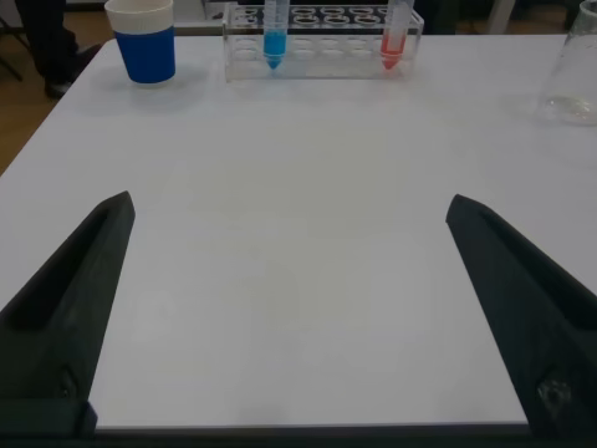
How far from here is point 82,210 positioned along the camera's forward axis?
32.0 cm

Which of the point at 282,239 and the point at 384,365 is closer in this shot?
the point at 384,365

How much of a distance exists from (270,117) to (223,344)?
27.8cm

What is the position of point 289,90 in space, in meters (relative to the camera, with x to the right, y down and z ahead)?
(-0.012, -0.164, 0.494)

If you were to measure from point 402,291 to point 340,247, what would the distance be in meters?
0.056

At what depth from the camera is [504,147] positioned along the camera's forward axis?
1.388ft

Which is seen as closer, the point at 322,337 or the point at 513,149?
the point at 322,337

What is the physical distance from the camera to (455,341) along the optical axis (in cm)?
25.7

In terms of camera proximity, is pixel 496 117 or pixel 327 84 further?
pixel 327 84

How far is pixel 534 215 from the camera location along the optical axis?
34.9cm

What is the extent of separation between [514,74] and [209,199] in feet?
1.493

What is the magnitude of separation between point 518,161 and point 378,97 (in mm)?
169

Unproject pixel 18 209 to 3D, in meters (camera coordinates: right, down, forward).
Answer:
(-0.236, -0.012, 0.315)

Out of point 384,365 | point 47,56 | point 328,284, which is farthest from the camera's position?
point 47,56

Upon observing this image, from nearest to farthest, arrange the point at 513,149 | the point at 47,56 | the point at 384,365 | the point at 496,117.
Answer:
1. the point at 384,365
2. the point at 513,149
3. the point at 496,117
4. the point at 47,56

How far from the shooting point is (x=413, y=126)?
447 millimetres

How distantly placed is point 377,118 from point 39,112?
1945 millimetres

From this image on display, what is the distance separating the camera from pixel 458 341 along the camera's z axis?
258 millimetres

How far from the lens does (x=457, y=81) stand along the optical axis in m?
0.534

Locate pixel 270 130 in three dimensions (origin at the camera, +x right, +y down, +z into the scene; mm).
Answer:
(-31, -100, 426)

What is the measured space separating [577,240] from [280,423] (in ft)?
0.886

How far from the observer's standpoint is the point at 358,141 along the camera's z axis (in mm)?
418

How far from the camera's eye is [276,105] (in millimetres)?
466
